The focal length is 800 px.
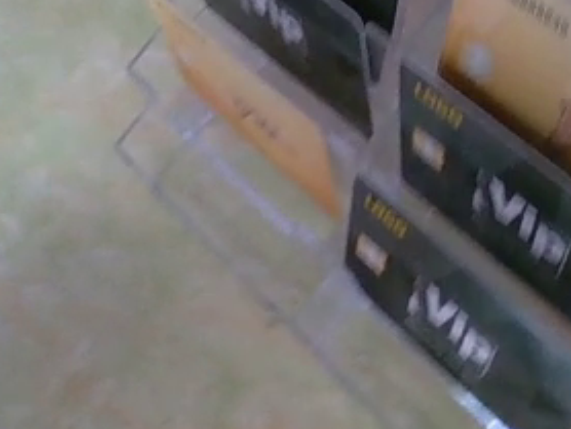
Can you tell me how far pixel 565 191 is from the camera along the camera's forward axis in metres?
0.172

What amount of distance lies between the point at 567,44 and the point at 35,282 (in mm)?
242

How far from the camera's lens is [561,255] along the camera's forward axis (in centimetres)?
18.6

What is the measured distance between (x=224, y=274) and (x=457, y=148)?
0.429 ft

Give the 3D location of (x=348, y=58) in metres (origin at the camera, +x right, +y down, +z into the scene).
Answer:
(0.018, -0.043, 0.224)

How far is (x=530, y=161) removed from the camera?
17.6 centimetres

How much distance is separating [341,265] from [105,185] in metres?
0.110

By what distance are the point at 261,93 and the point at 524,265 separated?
9.2cm

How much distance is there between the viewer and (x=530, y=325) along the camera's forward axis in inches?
7.40

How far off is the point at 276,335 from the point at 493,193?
4.69 inches

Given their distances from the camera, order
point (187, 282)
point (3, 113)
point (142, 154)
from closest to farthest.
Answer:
1. point (187, 282)
2. point (142, 154)
3. point (3, 113)

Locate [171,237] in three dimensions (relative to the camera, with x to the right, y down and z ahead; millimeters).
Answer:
(-44, 9, 320)

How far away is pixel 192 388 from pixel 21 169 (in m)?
0.130

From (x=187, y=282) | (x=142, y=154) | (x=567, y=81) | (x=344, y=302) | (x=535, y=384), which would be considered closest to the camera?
(x=567, y=81)

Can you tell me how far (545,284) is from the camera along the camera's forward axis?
198 mm

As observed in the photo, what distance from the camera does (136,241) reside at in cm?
32.5

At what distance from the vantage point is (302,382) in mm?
281

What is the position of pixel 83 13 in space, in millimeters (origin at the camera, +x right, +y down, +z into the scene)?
(-89, -88, 374)

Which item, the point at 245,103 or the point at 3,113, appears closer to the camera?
the point at 245,103

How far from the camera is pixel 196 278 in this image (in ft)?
1.017

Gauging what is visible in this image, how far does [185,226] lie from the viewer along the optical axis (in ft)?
1.046

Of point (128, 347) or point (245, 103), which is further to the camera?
point (128, 347)
